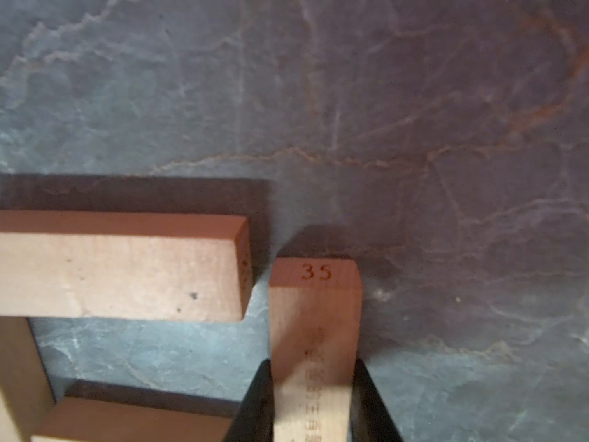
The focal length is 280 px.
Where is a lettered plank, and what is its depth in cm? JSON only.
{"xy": [313, 286], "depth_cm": 7.3}
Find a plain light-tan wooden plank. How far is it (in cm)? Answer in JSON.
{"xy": [94, 436], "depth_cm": 9.9}
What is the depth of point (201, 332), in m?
0.098
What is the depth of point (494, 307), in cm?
9.0
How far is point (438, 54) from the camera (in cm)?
6.5
